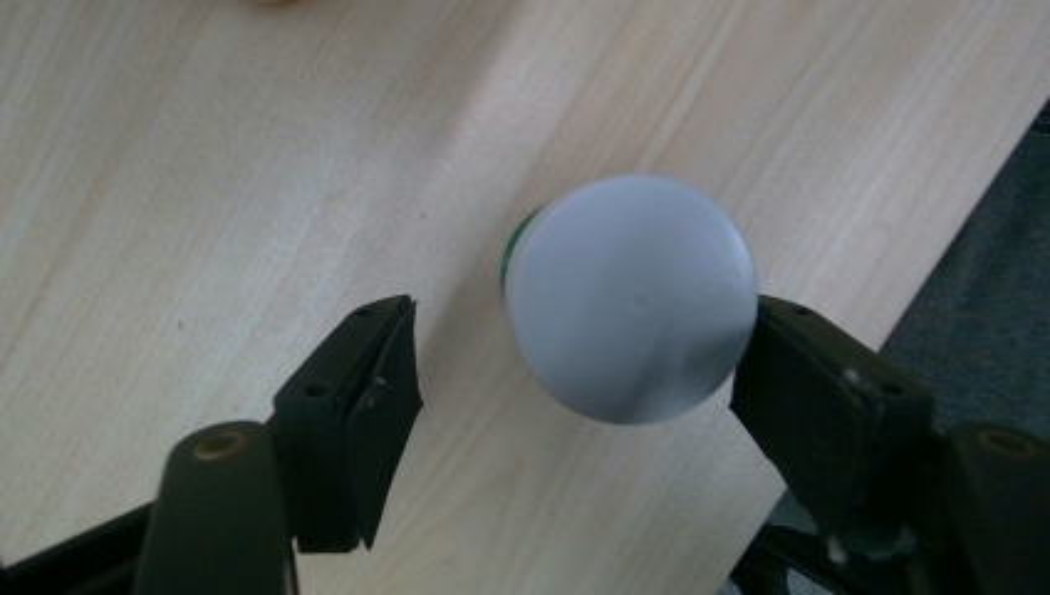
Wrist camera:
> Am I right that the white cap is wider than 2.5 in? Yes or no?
No
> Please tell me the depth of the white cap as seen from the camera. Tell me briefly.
That's 3.5 in.
